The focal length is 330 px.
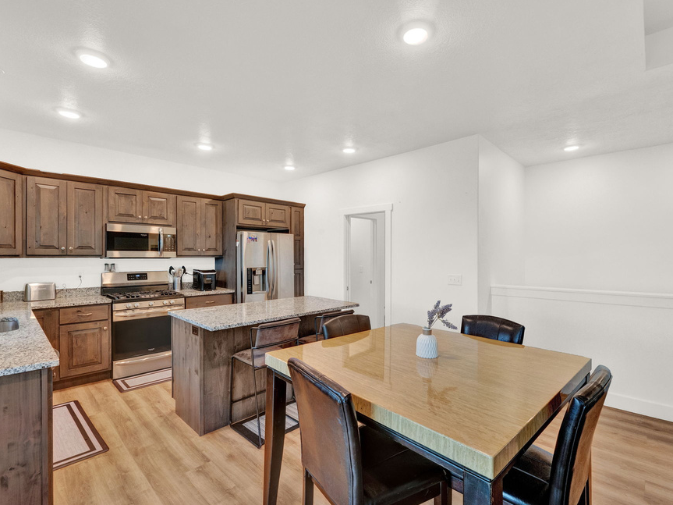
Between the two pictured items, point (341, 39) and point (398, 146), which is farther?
point (398, 146)

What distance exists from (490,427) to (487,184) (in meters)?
3.10

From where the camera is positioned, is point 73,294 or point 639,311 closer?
point 639,311

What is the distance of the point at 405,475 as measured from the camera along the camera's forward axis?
117 centimetres

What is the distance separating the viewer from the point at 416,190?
388cm

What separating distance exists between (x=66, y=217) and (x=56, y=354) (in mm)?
2672

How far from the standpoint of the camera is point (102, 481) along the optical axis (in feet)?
6.69

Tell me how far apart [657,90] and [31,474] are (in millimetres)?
4504

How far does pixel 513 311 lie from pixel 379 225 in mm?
2937

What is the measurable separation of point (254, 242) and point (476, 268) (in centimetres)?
289

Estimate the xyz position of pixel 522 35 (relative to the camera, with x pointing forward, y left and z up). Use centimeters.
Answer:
(188, -107, 124)

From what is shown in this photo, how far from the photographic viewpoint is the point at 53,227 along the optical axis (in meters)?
3.58

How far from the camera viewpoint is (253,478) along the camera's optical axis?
6.71ft

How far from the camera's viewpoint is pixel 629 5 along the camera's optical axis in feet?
5.36

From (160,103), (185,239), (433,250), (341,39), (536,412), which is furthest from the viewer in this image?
(185,239)

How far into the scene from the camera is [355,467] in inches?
39.8

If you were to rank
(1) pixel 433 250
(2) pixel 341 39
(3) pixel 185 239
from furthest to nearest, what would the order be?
(3) pixel 185 239, (1) pixel 433 250, (2) pixel 341 39

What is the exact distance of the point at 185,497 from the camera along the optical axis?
190 centimetres

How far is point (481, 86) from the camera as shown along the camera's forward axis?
2.45 m

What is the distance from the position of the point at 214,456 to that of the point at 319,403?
5.52 feet

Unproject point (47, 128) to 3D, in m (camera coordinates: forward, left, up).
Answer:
(3.48, 2.92, 1.26)

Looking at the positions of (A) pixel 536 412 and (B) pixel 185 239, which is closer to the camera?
(A) pixel 536 412

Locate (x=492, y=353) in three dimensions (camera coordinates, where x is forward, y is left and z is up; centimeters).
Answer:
(168, -81, -52)
